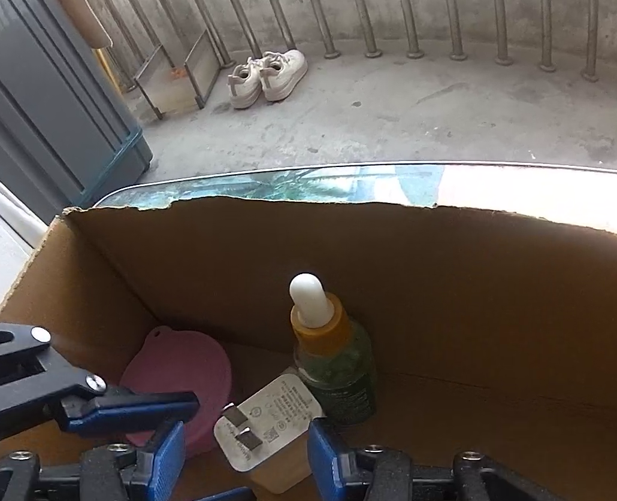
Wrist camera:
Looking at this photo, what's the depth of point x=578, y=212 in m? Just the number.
0.260

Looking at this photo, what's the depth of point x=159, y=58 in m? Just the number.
1.625

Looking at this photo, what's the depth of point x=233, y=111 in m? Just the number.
1.465

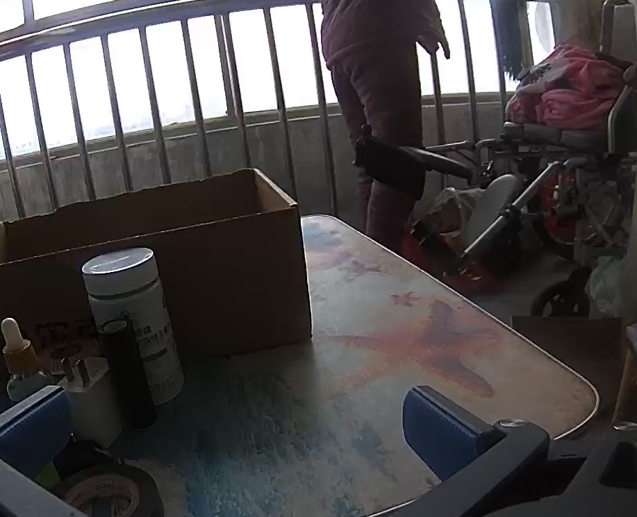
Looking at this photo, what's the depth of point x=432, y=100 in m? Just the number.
1.767

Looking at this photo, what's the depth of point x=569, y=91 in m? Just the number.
1.050

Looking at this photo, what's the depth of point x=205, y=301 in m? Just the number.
0.348

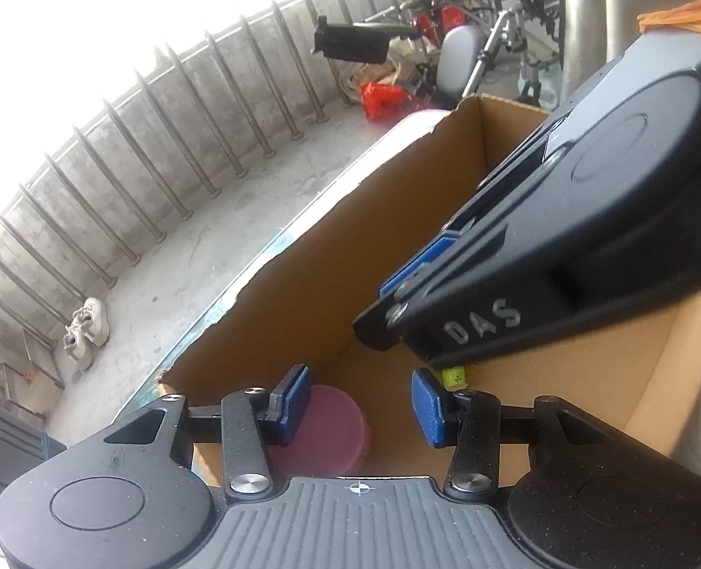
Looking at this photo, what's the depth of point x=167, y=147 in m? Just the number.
1.357

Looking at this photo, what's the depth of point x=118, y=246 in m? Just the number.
1.431

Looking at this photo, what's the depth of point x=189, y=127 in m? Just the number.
1.363

